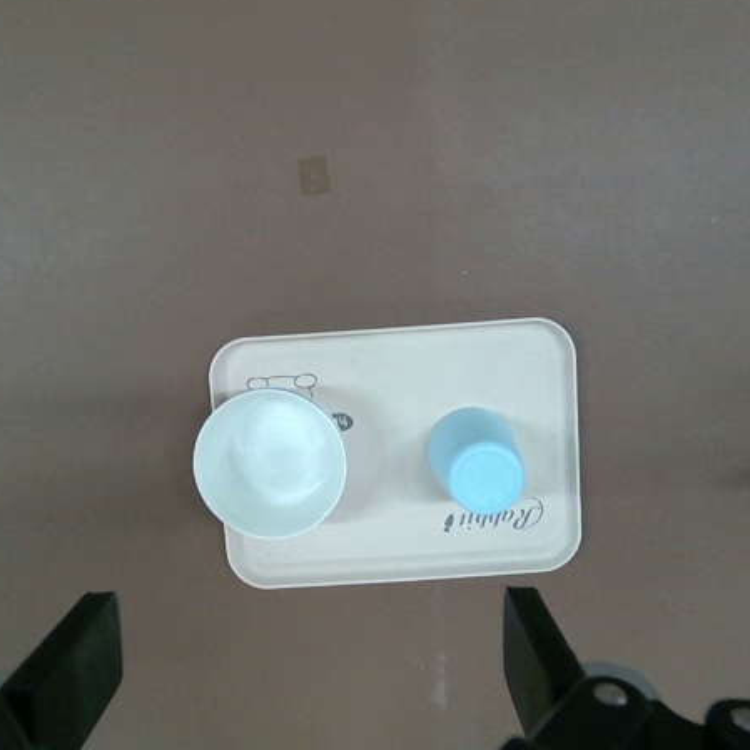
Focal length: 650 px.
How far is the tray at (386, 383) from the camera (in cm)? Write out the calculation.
True size ≈ 22.0 cm
Opposite edges: (390, 329), (406, 579)
Apparent size = √((406 − 390)² + (579 − 329)²) = 251 px
Distance = focal length × true size / apparent size = 650 × 22.0 / 251 = 57.0 cm
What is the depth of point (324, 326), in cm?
54.4
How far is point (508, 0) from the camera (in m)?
0.510
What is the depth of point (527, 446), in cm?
55.0
